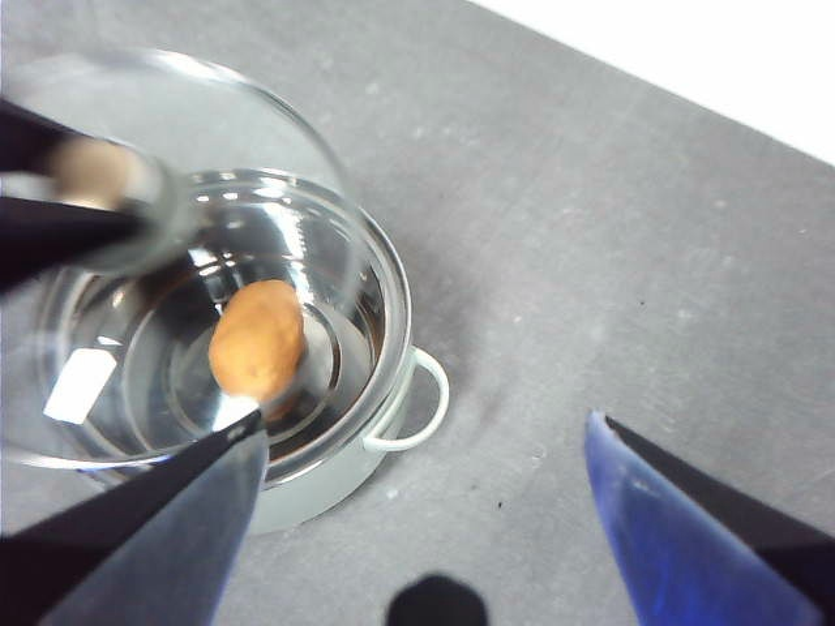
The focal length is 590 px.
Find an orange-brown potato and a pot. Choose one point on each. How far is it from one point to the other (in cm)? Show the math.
Orange-brown potato: pixel (258, 342), depth ≈ 40.4 cm
Pot: pixel (398, 307), depth ≈ 39.2 cm
Difference in the image plane ≈ 9.9 cm
Depth difference = 40.4 - 39.2 = 1.2 cm
Distance = √(difference in the image plane² + depth difference²) = √(9.9² + 1.2²) = 10.0 cm
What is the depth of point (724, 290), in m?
0.572
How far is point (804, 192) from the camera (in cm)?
63.6
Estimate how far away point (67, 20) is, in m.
0.687
